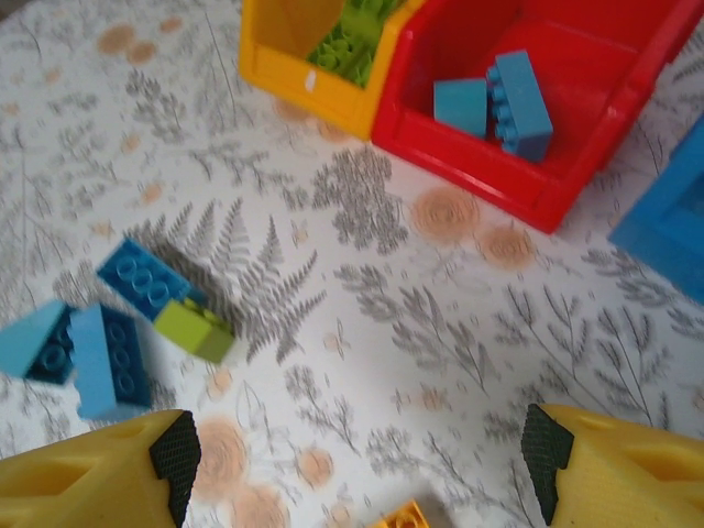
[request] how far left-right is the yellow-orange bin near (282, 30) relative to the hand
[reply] left by 5.2 cm
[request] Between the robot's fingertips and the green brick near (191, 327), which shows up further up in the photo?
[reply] the green brick near (191, 327)
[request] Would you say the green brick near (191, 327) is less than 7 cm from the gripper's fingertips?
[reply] no
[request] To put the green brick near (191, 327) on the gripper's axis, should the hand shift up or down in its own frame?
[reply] down
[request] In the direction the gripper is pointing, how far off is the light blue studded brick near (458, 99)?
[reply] 21.1 cm
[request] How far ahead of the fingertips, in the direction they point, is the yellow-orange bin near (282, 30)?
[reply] 28.1 cm
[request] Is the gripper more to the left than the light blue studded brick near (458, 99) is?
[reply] yes
